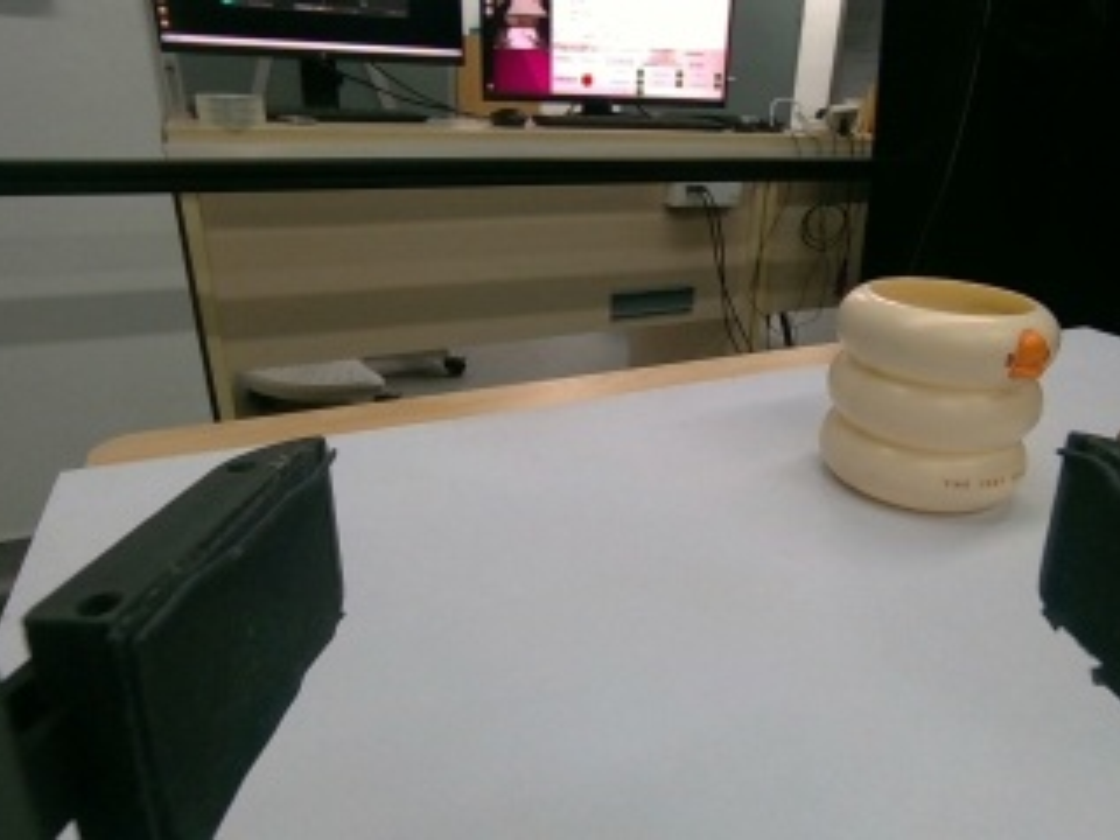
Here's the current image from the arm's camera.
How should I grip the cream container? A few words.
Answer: Gently, around its ringed sides.
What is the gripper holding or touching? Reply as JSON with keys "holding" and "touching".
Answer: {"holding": null, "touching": null}
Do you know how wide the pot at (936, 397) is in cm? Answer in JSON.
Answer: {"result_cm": 10.0}
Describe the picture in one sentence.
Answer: An open black gripper is over a white-covered table with a cream, ring-shaped container on the right, and two monitors stand on a desk in the background.
